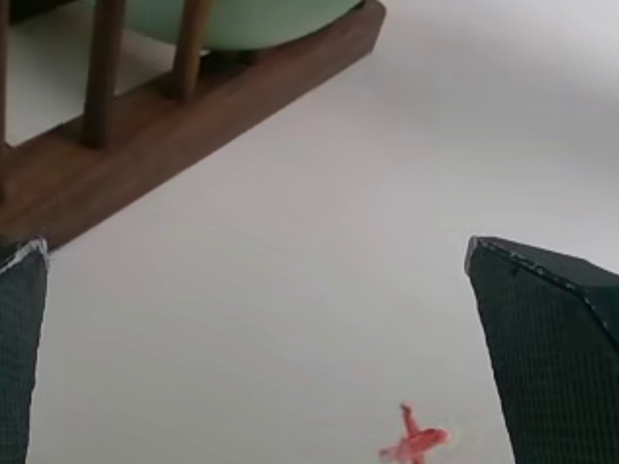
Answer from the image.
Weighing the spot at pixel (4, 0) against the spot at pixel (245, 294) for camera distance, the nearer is the spot at pixel (4, 0).
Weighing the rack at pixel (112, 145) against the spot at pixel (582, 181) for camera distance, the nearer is the rack at pixel (112, 145).
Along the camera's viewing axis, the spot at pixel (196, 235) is 23.0 cm out.
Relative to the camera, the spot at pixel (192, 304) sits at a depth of 21.0 cm.
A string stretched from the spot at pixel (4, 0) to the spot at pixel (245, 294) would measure 10.2 cm.
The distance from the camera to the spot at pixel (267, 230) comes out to 24.0 cm.
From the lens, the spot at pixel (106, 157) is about 21.5 cm away.
